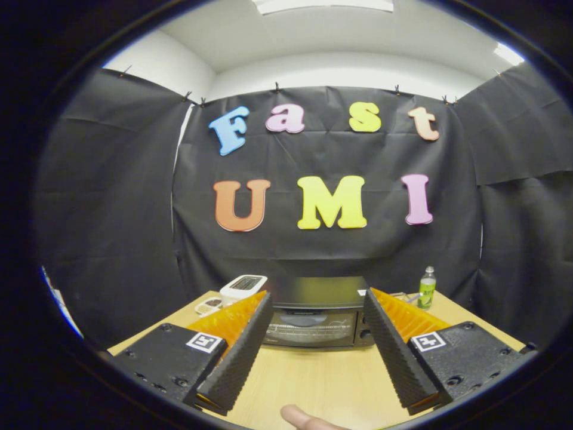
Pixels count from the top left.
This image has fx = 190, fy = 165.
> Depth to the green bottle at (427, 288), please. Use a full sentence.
From where the picture was taken, the green bottle at (427, 288) is about 19.4 inches away.
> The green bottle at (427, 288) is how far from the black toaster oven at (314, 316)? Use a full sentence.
The black toaster oven at (314, 316) and the green bottle at (427, 288) are 17.2 inches apart.
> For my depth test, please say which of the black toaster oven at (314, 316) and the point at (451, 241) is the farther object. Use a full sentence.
Of the black toaster oven at (314, 316) and the point at (451, 241), the more distant from the viewpoint is the point at (451, 241).
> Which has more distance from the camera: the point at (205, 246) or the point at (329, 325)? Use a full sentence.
Between the point at (329, 325) and the point at (205, 246), the greater distance from the camera belongs to the point at (205, 246).
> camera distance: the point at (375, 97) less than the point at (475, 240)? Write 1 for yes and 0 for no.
0
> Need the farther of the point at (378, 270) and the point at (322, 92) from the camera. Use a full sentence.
Between the point at (378, 270) and the point at (322, 92), the greater distance from the camera belongs to the point at (322, 92).
